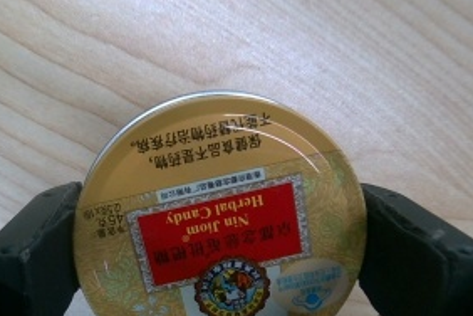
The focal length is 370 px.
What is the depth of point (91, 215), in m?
0.08
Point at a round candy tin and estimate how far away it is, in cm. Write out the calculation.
Pixel: (222, 219)
Edges: (74, 232), (364, 232)
Size in the image = 364 - 74 = 290 px
Real size ~ 6.7 cm
Depth = focal length * real size / size in the image = 370 * 6.7 / 290 = 8.5 cm
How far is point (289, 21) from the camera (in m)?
0.11
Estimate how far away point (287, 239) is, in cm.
8.3
